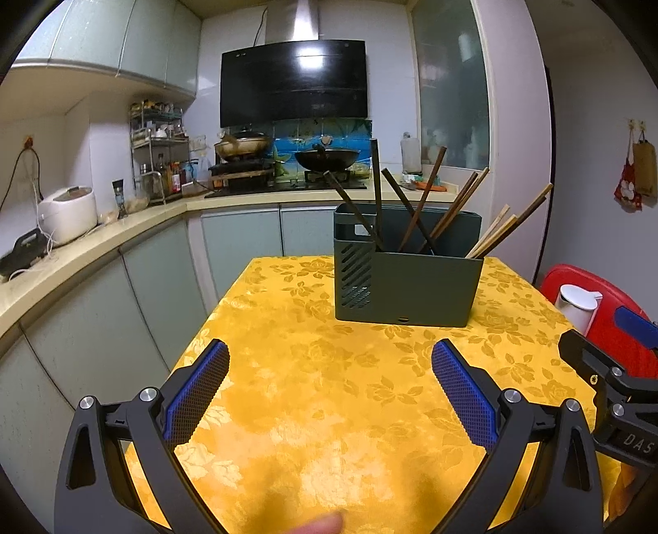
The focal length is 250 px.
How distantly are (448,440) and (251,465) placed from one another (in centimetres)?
18.6

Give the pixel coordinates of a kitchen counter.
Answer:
(103,247)

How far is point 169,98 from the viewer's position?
1.015m

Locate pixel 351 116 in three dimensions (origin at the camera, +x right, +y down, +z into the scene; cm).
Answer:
(12.6, -86.3, 120.1)

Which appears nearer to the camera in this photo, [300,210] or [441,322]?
[441,322]

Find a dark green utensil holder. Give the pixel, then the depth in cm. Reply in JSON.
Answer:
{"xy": [411, 288], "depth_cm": 33.4}

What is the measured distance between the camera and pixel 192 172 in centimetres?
125.6

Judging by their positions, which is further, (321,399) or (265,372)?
(265,372)

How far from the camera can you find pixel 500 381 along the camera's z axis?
239 millimetres

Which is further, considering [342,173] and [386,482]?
[342,173]

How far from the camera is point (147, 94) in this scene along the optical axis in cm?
83.1

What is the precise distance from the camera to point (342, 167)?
116.0 centimetres

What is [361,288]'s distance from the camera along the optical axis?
35.2 cm

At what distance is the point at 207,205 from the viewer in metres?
0.976

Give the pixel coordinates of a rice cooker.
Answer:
(68, 214)

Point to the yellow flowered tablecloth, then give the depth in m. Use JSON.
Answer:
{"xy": [329, 390], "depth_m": 0.259}

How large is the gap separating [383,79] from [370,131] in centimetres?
37.3

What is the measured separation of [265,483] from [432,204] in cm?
107.3

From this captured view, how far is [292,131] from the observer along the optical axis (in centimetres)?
134.1

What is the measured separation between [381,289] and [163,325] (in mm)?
866

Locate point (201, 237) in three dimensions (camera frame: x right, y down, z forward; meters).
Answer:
(-0.576, -0.162, 1.040)
